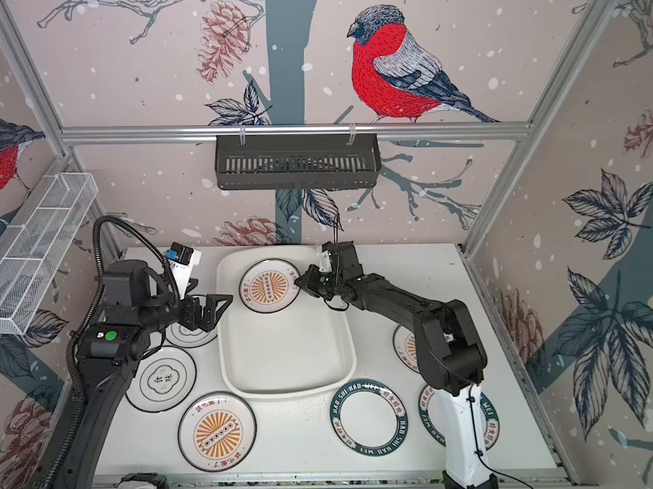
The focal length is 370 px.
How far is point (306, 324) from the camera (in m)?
1.035
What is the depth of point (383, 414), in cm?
87.6
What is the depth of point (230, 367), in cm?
93.8
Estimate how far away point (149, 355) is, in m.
0.624
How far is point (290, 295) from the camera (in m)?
1.005
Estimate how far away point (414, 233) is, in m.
1.229
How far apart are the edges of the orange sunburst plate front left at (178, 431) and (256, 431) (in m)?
0.182
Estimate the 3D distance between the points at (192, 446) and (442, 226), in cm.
99.7
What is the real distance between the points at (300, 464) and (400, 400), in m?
0.281
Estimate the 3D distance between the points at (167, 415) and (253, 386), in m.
0.213
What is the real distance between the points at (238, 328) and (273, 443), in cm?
32.4
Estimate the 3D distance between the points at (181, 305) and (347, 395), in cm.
49.0
